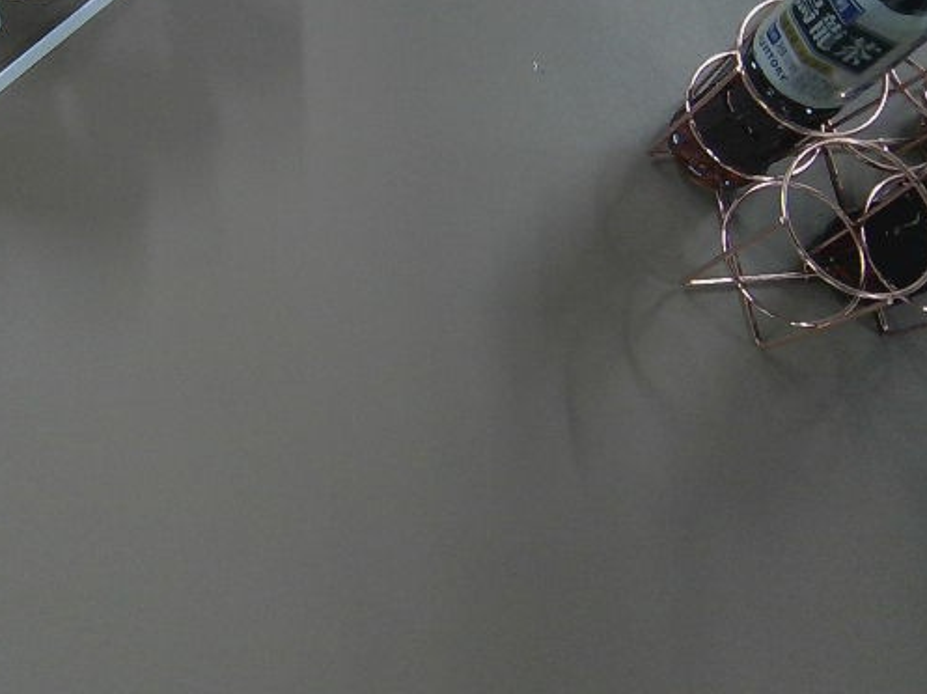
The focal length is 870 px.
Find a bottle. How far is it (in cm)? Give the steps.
Pixel: (862, 13)
Edges: (780, 5), (863, 88)
Size in the image = sqrt((863 - 780)^2 + (88 - 5)^2) = 117 px
Real size ≈ 5.8 cm
Distance = focal length * real size / size in the image = 870 * 5.8 / 117 = 43.1 cm
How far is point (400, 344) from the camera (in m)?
0.500
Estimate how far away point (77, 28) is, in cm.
54.4
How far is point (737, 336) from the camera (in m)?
0.526
